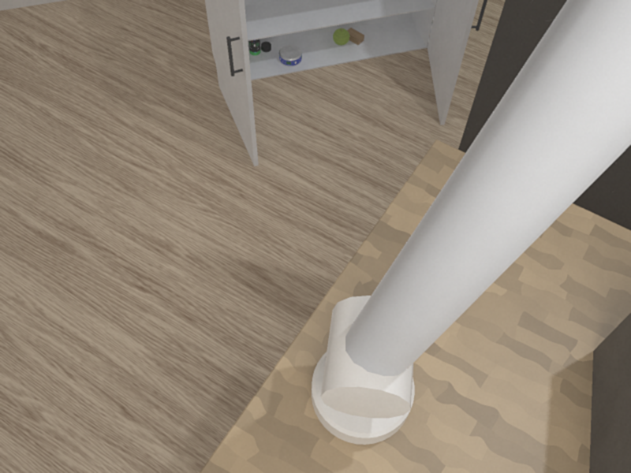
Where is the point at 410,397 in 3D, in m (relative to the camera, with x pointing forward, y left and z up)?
(0.648, -0.095, -0.162)

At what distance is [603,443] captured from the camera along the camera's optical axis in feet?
2.34

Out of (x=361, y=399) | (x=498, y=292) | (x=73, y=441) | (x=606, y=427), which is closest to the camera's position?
(x=361, y=399)

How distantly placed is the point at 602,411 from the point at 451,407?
16.9cm

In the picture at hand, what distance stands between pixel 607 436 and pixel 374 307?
34.3 centimetres

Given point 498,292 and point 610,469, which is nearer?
point 610,469

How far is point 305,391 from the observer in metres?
0.78

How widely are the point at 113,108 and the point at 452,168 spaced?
1.62 meters

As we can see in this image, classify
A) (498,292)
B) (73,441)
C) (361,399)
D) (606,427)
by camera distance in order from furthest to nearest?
(73,441)
(498,292)
(606,427)
(361,399)

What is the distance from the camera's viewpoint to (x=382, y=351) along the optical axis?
1.903 feet

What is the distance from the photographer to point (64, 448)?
1.64 metres

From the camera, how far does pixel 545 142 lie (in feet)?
1.10

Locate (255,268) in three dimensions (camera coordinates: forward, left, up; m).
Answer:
(1.931, 0.180, -0.095)

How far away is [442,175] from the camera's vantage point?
963 mm

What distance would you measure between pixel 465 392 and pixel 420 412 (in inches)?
2.49

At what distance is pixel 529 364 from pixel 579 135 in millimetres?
543

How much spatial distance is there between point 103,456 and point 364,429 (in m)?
1.13

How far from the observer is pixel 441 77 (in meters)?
2.23

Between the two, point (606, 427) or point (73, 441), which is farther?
point (73, 441)

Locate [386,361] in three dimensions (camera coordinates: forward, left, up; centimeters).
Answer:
(59.4, -6.5, -11.5)

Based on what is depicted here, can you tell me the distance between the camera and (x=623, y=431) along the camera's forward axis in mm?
669

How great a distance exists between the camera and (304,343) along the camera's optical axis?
0.81 metres

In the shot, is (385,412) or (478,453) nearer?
(385,412)
